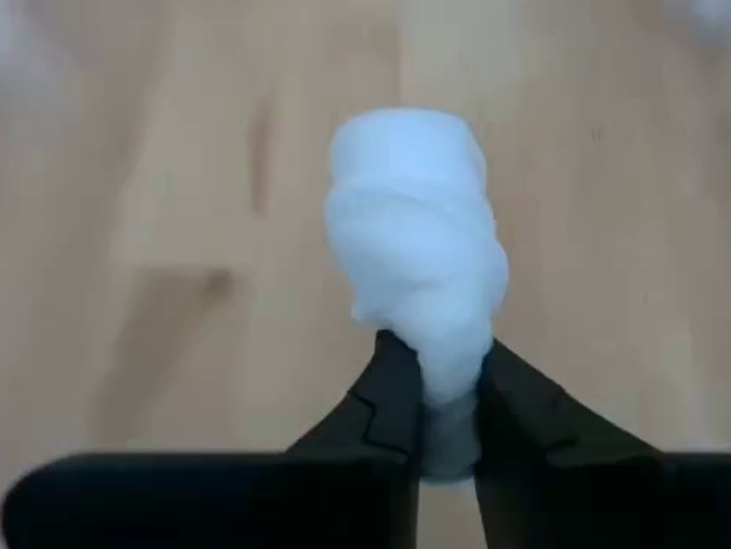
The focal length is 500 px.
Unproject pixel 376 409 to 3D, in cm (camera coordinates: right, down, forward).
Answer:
(0.2, 1.9, 6.8)

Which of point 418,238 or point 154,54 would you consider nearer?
point 418,238

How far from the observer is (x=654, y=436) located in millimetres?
125

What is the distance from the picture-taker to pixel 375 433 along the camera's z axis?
0.203 ft

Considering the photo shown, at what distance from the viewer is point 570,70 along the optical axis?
0.173 metres

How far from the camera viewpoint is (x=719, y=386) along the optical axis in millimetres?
129

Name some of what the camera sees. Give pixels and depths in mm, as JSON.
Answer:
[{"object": "white bandage", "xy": [419, 250], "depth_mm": 96}]

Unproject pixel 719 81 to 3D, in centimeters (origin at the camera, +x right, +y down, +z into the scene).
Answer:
(12.9, -7.0, 17.0)

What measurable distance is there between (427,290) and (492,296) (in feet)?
0.050

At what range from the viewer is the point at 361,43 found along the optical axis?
17.9 centimetres

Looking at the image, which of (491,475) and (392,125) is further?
(392,125)

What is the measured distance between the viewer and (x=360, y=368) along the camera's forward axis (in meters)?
0.134

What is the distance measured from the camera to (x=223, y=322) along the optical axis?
139mm

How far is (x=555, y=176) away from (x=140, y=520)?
0.151 m

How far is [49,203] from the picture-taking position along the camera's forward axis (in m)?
0.155

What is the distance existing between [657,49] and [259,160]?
0.151 meters

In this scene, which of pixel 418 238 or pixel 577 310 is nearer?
pixel 418 238

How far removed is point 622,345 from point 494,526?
7.5 cm
